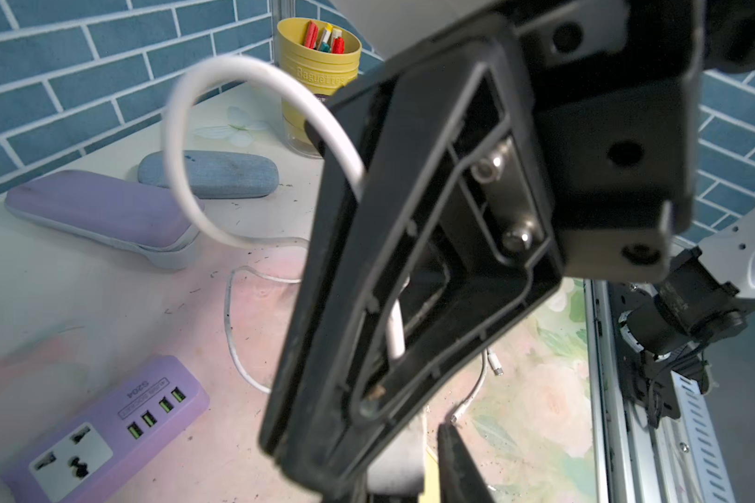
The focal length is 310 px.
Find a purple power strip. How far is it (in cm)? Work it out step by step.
Position in the image: (69, 473)
Endpoints: (82, 411), (129, 478)
Span in the image = √((129 − 82)² + (478 − 411)²) = 82 px
Physical span ≈ 5.7 cm
Distance = focal length × physical span / span in the image = 310 × 5.7 / 82 = 21.5 cm
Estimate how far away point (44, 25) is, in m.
0.327
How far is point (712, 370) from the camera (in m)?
0.451
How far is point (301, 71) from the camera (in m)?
0.418
